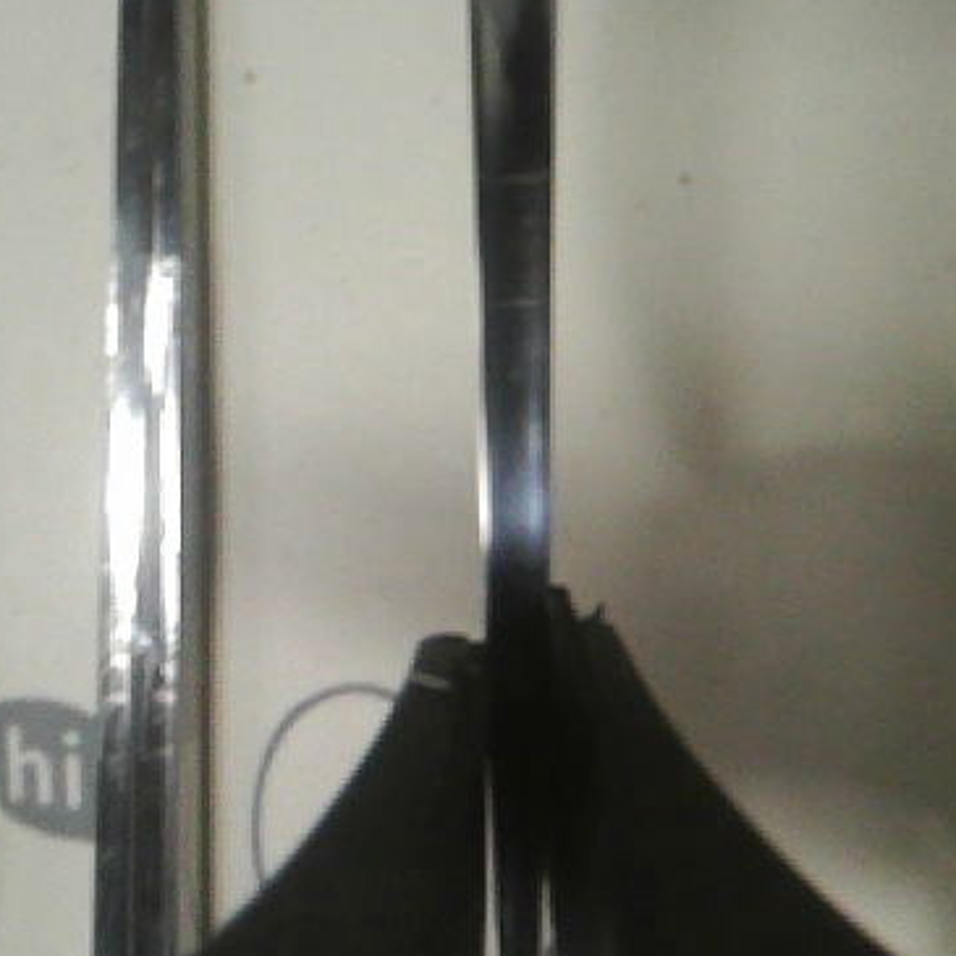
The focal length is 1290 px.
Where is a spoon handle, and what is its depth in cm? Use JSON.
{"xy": [514, 252], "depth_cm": 11.5}
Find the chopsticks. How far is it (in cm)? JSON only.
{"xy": [155, 360], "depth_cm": 16.1}
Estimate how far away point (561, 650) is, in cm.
10.8
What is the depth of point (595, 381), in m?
0.147
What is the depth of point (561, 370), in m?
0.148
